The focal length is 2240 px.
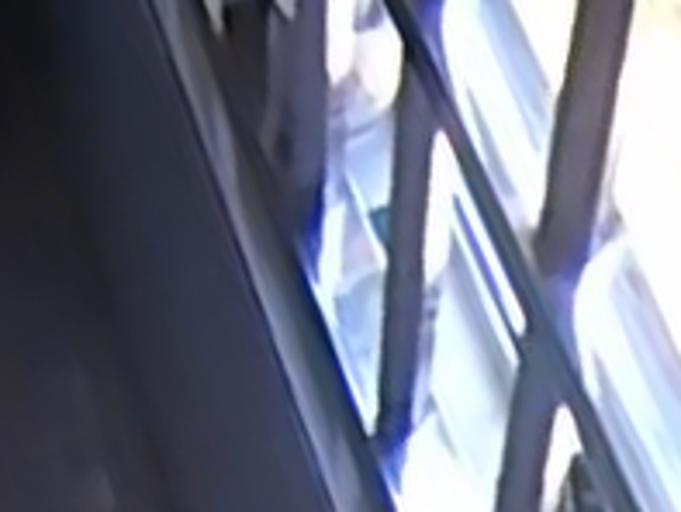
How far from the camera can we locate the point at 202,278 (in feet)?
6.314

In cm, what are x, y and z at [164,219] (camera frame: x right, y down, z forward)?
(-14.6, -3.0, 186.7)

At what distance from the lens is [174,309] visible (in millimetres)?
1936

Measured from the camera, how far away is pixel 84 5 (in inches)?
65.84

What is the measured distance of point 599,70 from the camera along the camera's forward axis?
2.226ft

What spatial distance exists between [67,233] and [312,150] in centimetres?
77.5

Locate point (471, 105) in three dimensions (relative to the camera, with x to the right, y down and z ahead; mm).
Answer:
(49, -56, 856)

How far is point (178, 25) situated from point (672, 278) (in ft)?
1.364

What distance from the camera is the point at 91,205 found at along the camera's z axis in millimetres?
1846

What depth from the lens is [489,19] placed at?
829 millimetres

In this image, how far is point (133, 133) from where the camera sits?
179.1 centimetres

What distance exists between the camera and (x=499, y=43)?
0.836 m

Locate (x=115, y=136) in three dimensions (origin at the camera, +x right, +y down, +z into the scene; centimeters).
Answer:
(-17.9, -9.6, 178.9)

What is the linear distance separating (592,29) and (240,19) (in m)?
0.535

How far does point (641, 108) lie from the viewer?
2.972 ft
